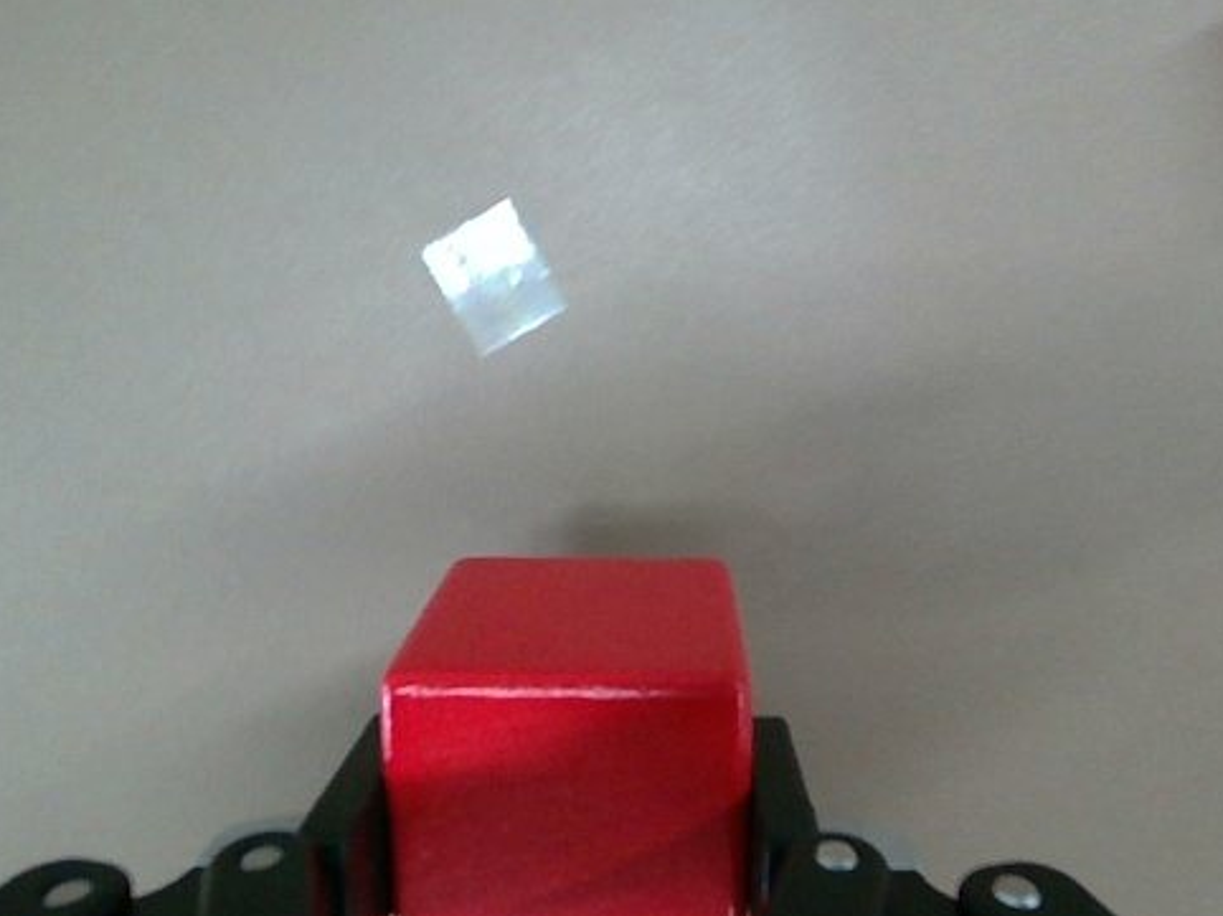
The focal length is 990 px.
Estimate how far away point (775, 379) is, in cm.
23.9
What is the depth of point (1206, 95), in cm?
23.7
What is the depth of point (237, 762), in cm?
24.1
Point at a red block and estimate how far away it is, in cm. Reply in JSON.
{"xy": [564, 696], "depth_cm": 13.1}
